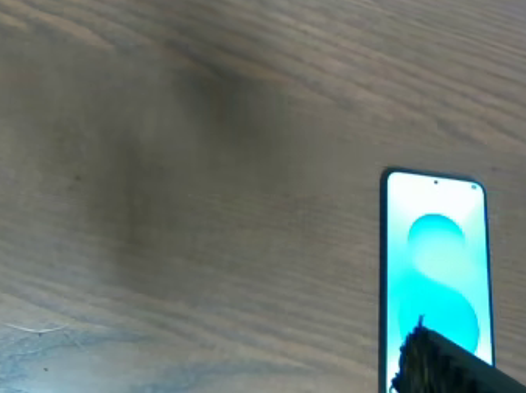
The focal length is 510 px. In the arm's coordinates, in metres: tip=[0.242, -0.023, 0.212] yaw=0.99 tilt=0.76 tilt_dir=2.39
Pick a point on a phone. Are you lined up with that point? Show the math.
Phone: pixel (434, 278)
Where the gripper would land if lowered straight down: (132, 334)
Gap right in the picture ≈ 0.201 m
Gap up in the picture ≈ 0.037 m
Picture right, in the arm's axes = (cos(yaw), sin(yaw)) = (cos(0.99), sin(0.99)) = (0.549, 0.836)
Picture up, in the arm's axes = (-sin(yaw), cos(yaw)) = (-0.836, 0.549)
Move = gap right * picture right + gap up * picture up = 0.201 * (0.549, 0.836) + 0.037 * (-0.836, 0.549) = (0.079, 0.188) m
Target = tip + move = (0.242, -0.023) + (0.079, 0.188) = (0.321, 0.165) m
Distance to move = sqrt(0.079^2 + 0.188^2) = 0.204 m
Lined up (within 0.02 m)? 0.204 >= 0.02, so no
